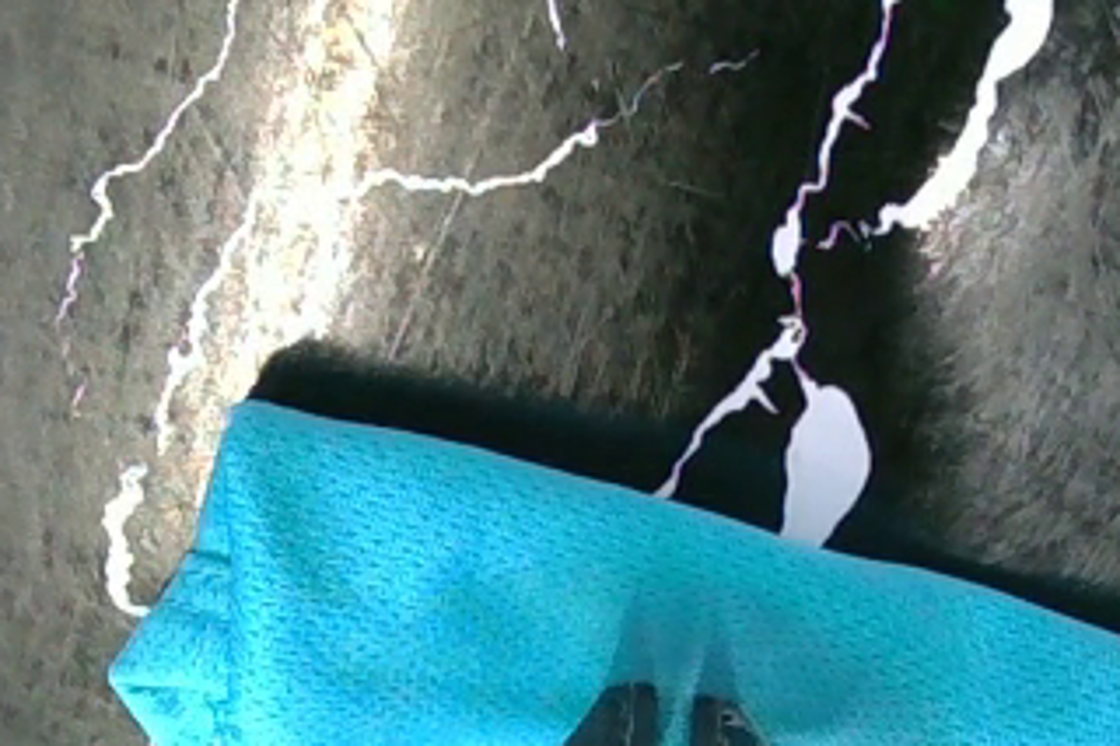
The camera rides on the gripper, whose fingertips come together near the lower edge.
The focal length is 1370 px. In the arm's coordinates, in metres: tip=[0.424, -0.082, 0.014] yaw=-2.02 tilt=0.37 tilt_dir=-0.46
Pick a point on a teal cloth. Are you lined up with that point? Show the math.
Teal cloth: pixel (390, 625)
Going straight down, the gripper lands at: (677, 710)
Error right in the image ≈ -0.029 m
Error up in the image ≈ 0.015 m
Image right, in the arm's axes = (cos(yaw), sin(yaw)) = (cos(-2.02), sin(-2.02)) = (-0.434, -0.901)
Image up, in the arm's axes = (-sin(yaw), cos(yaw)) = (0.901, -0.434)
Move = error right * image right + error up * image up = -0.029 * (-0.434, -0.901) + 0.015 * (0.901, -0.434) = (0.026, 0.020) m
New position = tip + move = (0.424, -0.082) + (0.026, 0.020) = (0.450, -0.062) m
Length of the move = sqrt(0.026^2 + 0.020^2) = 0.033 m
Lined up (within 0.02 m)? 0.033 >= 0.02, so no
